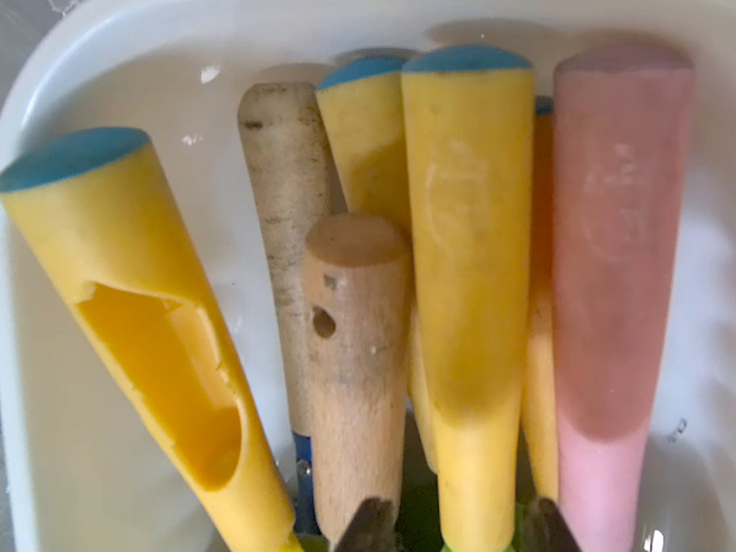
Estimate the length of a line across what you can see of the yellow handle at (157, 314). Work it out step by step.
Actual size ≈ 10.2 cm
Endpoints: (57, 139), (286, 539)
Size in pixels = √((286 - 57)² + (539 - 139)²) = 461 px
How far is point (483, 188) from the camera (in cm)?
9.4
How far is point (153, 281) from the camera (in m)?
0.102
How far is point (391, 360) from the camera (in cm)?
11.5
